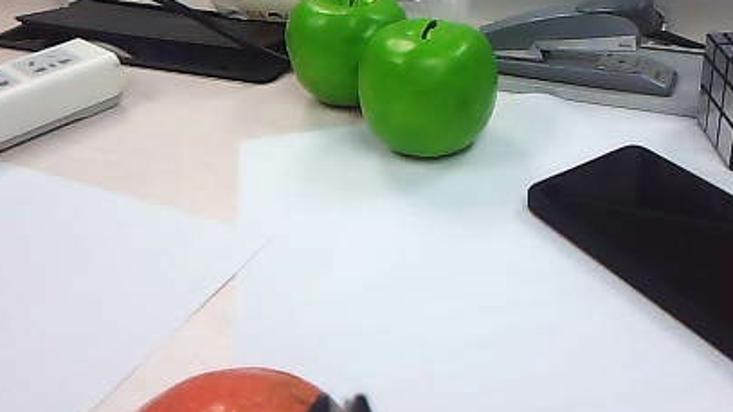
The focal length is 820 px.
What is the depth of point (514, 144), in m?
0.48
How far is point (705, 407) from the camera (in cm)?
30.1
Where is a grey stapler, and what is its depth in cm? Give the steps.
Position in the image: (588, 44)
Edge pixels: (579, 4), (579, 85)
Size in pixels = 85 - 4 = 81 px
True size: about 5.3 cm
Depth = focal length * true size / size in pixels = 820 * 5.3 / 81 = 53.7 cm
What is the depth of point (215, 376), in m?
0.23
